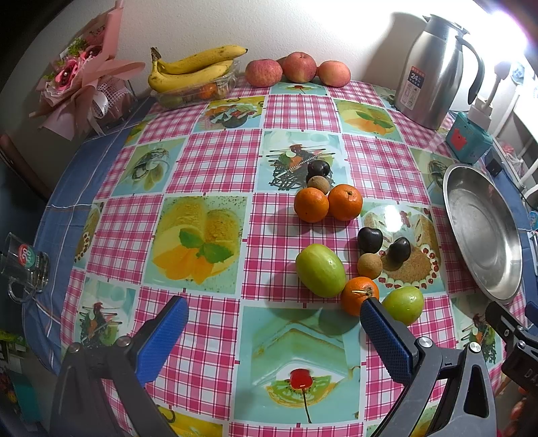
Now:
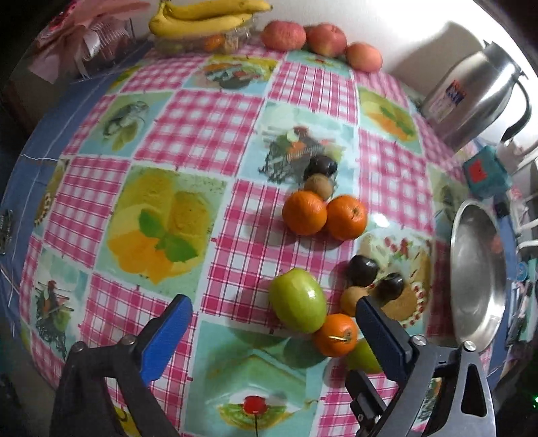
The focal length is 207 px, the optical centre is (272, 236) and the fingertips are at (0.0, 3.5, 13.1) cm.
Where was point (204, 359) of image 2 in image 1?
[249, 341]
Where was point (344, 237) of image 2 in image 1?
[347, 217]
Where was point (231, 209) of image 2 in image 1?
[254, 216]
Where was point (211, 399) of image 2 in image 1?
[259, 379]
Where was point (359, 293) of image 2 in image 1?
[372, 258]
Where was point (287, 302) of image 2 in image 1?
[312, 269]
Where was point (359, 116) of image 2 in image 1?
[340, 124]
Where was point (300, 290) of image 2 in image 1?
[320, 257]
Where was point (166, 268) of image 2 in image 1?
[207, 269]
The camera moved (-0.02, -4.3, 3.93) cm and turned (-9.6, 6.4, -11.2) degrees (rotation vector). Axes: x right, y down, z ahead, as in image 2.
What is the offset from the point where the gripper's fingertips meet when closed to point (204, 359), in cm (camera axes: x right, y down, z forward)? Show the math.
Same point in image 1: (249, 341)
Lens distortion: too large to triangulate
Depth by eye ≈ 14.3 cm
Right of the camera ≈ -5.6 cm
Down from the camera ≈ 10.2 cm
Offset = (right, down, depth) − fingertips = (-5.6, 10.2, 14.3) − (0.0, 3.5, 13.1) = (-5.6, 6.7, 1.2) cm
Would closing now pinch that exact spot? no
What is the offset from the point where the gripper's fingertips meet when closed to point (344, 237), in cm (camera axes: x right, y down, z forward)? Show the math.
Same point in image 1: (347, 217)
Lens distortion: small
Without the rotation = (347, 217) rotated by (9.6, -6.4, 11.2) degrees = (329, 195)
Disparity in y = 195 − 237 = -42 px
Pixels from centre = 195 − 236 = -41 px
Depth = (focal length × move down − pixels from centre × move ahead) / disparity = (207 × (-4.3) − (-41) × 3.93) / (-42) = (-890.1 − (-161.13)) / (-42) = -728.97 / (-42) = 17.4 cm
Right of the camera ≈ 6.3 cm
Down from the camera ≈ 0.1 cm
Offset = (right, down, depth) − fingertips = (6.3, 0.1, 17.4) − (0.0, 3.5, 13.1) = (6.3, -3.4, 4.3) cm
Would closing now pinch that exact spot? no
